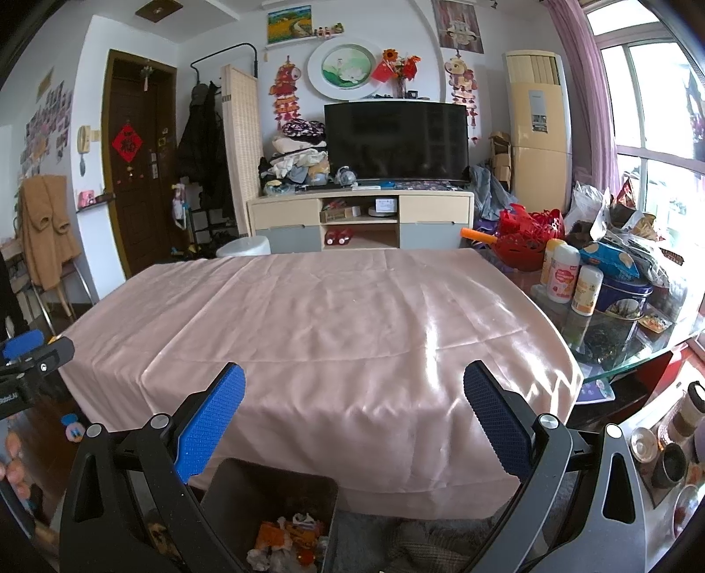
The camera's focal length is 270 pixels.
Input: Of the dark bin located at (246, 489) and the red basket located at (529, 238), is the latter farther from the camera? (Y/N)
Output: Y.
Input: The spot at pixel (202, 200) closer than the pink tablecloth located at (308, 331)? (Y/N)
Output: N.
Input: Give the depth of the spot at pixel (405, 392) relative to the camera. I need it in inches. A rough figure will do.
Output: Depth: 11in.
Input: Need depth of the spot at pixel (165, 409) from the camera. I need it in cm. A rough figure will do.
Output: Maybe 28cm.
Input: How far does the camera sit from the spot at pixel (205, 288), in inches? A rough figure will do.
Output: 22in.
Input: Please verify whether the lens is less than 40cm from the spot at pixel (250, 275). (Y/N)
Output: N.
